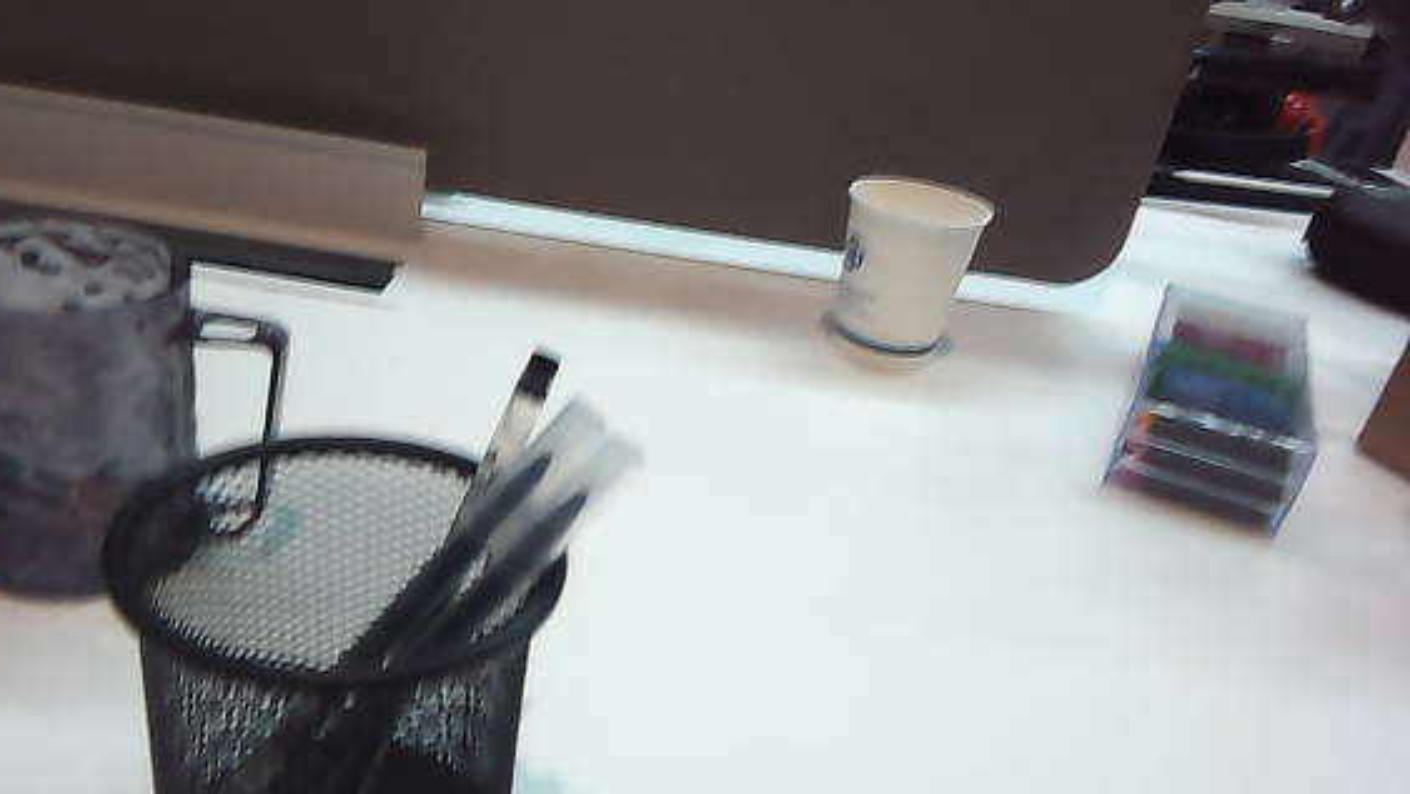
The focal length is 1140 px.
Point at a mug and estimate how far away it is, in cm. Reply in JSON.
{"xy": [61, 331], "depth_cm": 31.0}
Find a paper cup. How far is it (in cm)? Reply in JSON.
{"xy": [912, 226], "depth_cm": 56.1}
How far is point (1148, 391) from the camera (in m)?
0.521
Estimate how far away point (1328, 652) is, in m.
0.426
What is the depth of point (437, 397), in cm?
51.0
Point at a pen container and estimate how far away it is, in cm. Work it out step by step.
Location: (326, 790)
Edges: (152, 744), (521, 688)
Apparent size = √((521 − 152)² + (744 − 688)²) = 373 px
Real size ≈ 7.2 cm
Depth = focal length × real size ÷ apparent size = 1140 × 7.2 ÷ 373 = 22.0 cm
